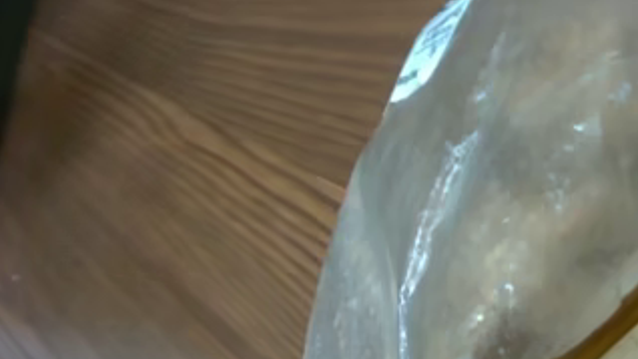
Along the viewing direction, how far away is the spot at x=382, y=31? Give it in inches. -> 9.5 in
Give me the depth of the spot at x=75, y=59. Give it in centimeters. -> 42.2 cm
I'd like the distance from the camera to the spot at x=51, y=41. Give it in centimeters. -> 45.3 cm
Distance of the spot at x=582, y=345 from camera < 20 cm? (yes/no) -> yes
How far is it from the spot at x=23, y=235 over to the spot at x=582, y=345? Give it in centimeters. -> 41.2 cm
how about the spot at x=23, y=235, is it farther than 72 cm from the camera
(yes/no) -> no
